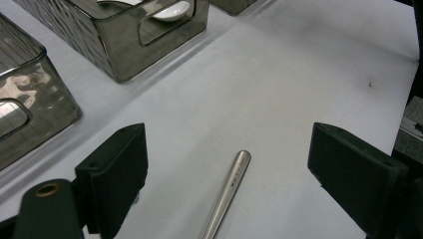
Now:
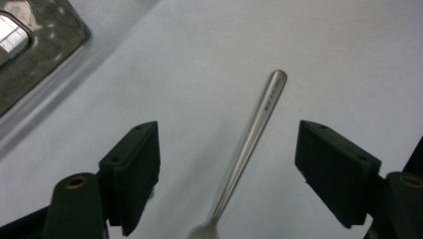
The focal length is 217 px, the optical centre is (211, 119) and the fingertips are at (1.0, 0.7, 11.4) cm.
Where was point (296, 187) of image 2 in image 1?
out of view
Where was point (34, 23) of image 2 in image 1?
[36, 106]
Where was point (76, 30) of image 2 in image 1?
[70, 111]
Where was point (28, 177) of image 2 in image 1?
out of view
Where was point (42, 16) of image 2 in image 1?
[45, 101]
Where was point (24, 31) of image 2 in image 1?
[25, 113]
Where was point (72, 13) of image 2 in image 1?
[70, 98]
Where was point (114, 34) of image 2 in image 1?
[103, 115]
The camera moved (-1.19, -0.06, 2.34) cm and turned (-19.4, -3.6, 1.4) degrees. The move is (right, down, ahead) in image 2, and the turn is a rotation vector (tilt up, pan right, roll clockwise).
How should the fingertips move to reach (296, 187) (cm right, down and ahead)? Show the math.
In image 1: out of view, so can't triangulate
Depth ≈ 16.1 cm
Right of the camera = (x − centre x) × depth / focal length = (296 − 211) × 16.1 / 217 = 6.3 cm
Down from the camera = (y − centre y) × depth / focal length = (187 − 119) × 16.1 / 217 = 5.0 cm
From the fingertips = (right, down, depth) − fingertips = (6.3, 5.0, 16.1) − (1.0, 0.7, 11.4) = (5.3, 4.3, 4.7) cm
Between the fingers? no
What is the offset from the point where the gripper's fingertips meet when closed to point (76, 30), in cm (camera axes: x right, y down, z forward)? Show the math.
In image 1: (70, 111)
Lens distortion: small
Without the rotation = (70, 111) rotated by (19.4, 3.6, -1.4) degrees = (79, 39)
Parallax in y = 39 − 30 = 9 px, too small to triangulate
Depth ≈ 16.4 cm
Right of the camera ≈ -10.3 cm
Down from the camera ≈ -6.9 cm
From the fingertips = (right, down, depth) − fingertips = (-10.3, -6.9, 16.4) − (1.0, 0.7, 11.4) = (-11.3, -7.6, 5.0) cm
Between the fingers? no
